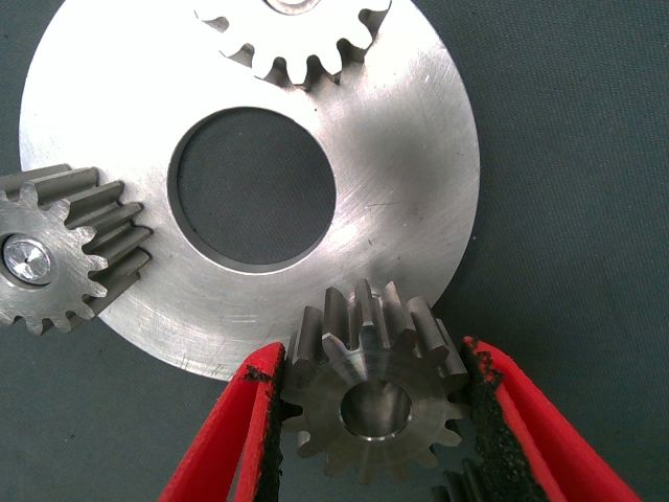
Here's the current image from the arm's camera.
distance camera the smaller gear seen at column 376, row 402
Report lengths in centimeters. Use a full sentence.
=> The camera sees the smaller gear seen at column 376, row 402 at a depth of 8.9 cm.
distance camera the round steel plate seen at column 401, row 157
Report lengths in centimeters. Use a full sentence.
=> The camera sees the round steel plate seen at column 401, row 157 at a depth of 11.8 cm.
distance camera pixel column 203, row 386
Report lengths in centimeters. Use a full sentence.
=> The camera sees pixel column 203, row 386 at a depth of 14.6 cm.
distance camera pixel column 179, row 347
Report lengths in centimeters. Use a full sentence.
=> The camera sees pixel column 179, row 347 at a depth of 13.5 cm.
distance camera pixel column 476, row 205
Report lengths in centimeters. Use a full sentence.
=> The camera sees pixel column 476, row 205 at a depth of 12.3 cm.
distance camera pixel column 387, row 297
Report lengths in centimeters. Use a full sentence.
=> The camera sees pixel column 387, row 297 at a depth of 9.5 cm.
